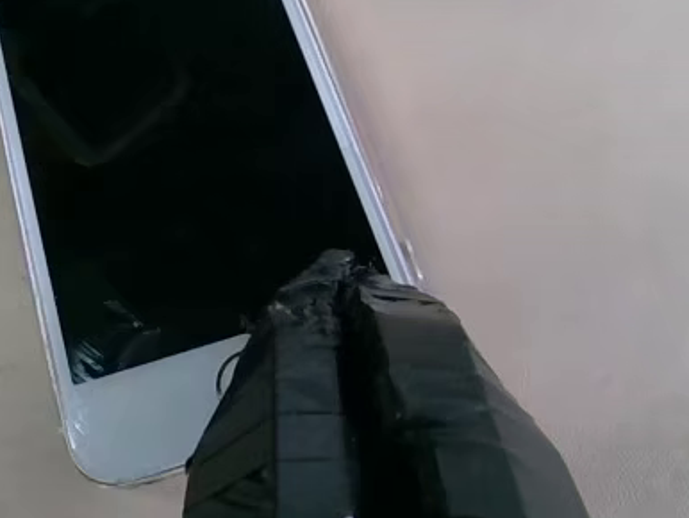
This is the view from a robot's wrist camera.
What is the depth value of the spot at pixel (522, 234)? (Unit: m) 0.12 m.
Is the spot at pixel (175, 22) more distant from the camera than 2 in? Yep.
